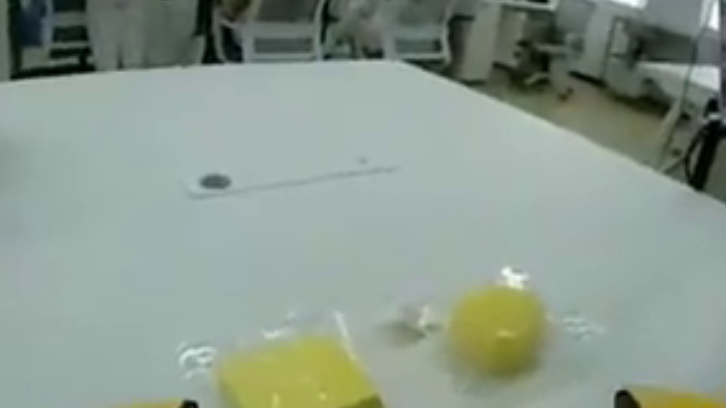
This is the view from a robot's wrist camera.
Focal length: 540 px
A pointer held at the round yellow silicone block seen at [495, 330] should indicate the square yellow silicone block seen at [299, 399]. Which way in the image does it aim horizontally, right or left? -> left
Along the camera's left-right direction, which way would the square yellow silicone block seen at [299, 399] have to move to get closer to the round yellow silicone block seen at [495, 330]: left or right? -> right
